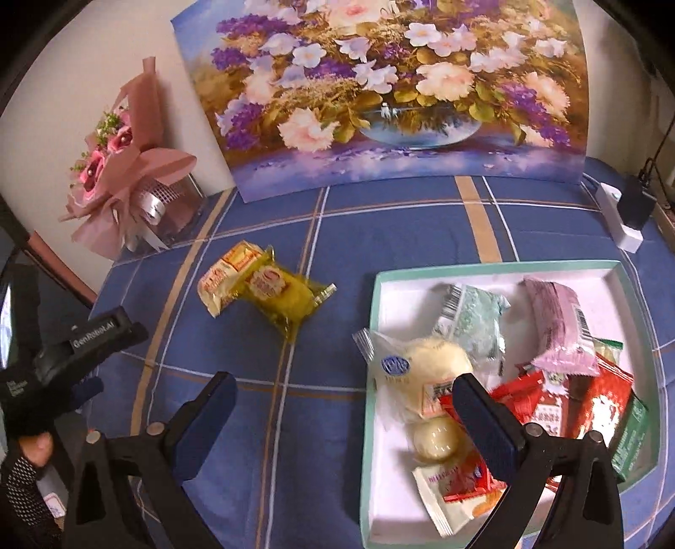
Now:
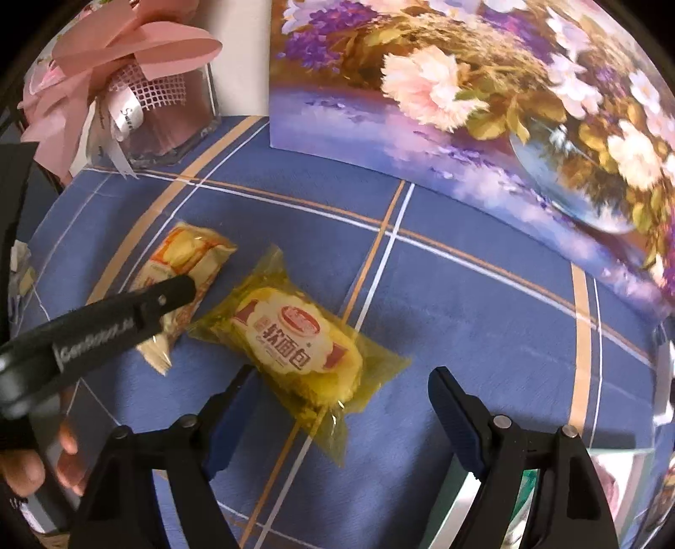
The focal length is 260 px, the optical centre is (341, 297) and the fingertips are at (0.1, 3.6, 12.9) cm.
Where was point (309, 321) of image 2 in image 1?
[275, 274]
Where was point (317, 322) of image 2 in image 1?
[278, 274]
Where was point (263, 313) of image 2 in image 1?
[256, 276]
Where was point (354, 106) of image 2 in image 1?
[277, 160]
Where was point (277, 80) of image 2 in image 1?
[232, 163]
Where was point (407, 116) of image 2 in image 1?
[304, 152]
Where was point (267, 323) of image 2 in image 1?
[258, 280]
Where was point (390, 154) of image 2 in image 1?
[308, 176]
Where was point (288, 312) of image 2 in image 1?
[266, 273]
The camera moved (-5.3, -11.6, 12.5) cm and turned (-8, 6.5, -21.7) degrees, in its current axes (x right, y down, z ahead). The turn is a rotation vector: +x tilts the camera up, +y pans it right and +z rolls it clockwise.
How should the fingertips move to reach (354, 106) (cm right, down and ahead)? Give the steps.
Match in image 1: (277, 160)
Lens distortion: too large to triangulate
Estimated depth ≈ 18.3 cm
Right of the camera ≈ 1.1 cm
Down from the camera ≈ -16.7 cm
Offset = (right, down, depth) − fingertips = (1.1, -16.7, 18.3) − (0.1, 3.6, 12.9) = (1.0, -20.3, 5.4) cm
Would closing now pinch that exact spot? no
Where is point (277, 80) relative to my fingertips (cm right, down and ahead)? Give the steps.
Match in image 1: (232, 163)
Lens distortion: large, but it mostly cancels out here
With the camera's turn undone = (232, 163) rotated by (8, -6.5, 21.7) degrees = (258, 63)
Disparity in x = 258 − 277 = -19 px
Pixels from centre = 258 − 341 = -83 px
Depth = (focal length × move right − pixels from centre × move ahead) ÷ disparity = (260 × (-5.3) − (-83) × 12.5) ÷ (-19) = (-1378 − (-1037.5)) ÷ (-19) = -340.5 ÷ (-19) = 17.9 cm
Right of the camera ≈ -6.2 cm
Down from the camera ≈ -20.8 cm
Offset = (right, down, depth) − fingertips = (-6.2, -20.8, 17.9) − (0.1, 3.6, 12.9) = (-6.3, -24.4, 5.0) cm
Would closing now pinch that exact spot? no
